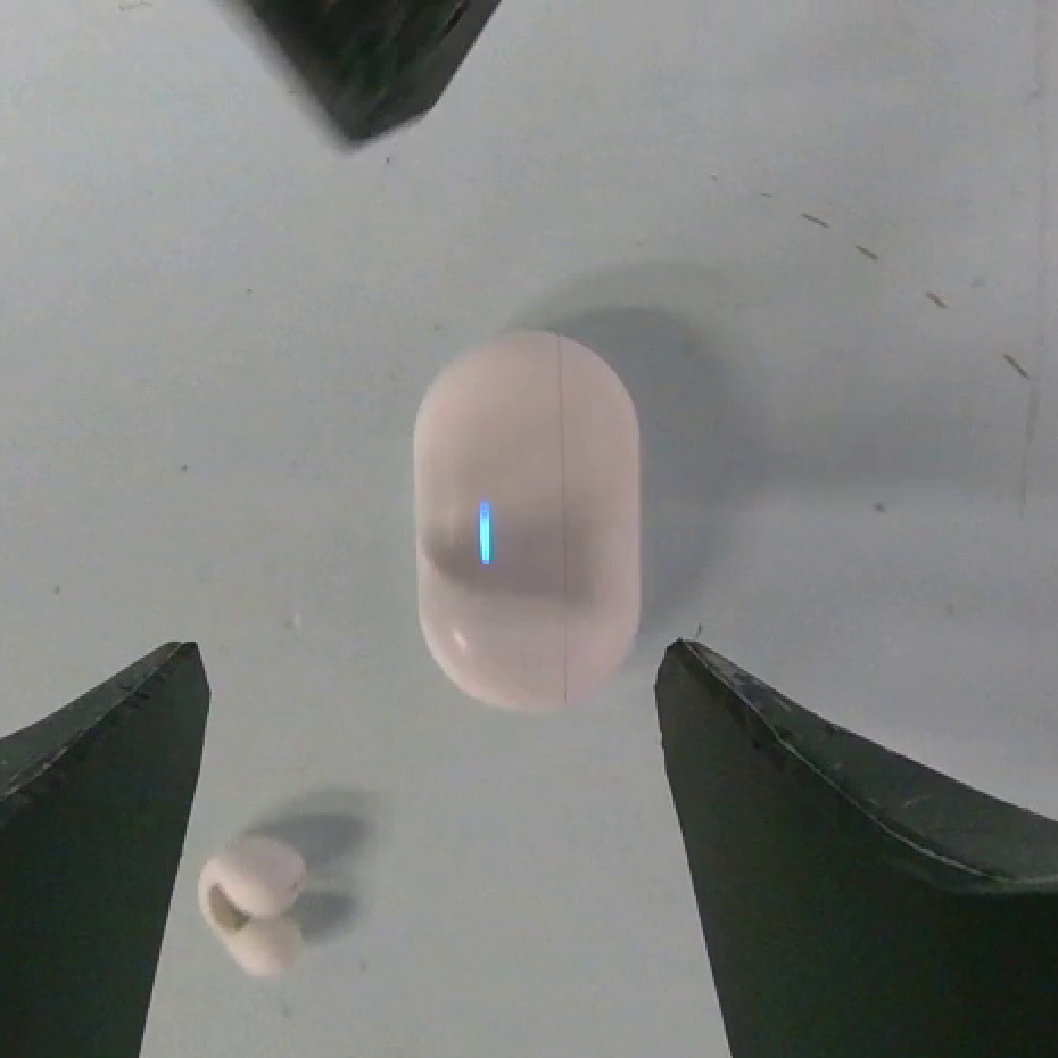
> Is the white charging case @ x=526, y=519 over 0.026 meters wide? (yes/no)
yes
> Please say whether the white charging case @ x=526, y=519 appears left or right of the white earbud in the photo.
right
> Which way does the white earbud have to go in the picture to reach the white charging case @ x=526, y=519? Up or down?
up
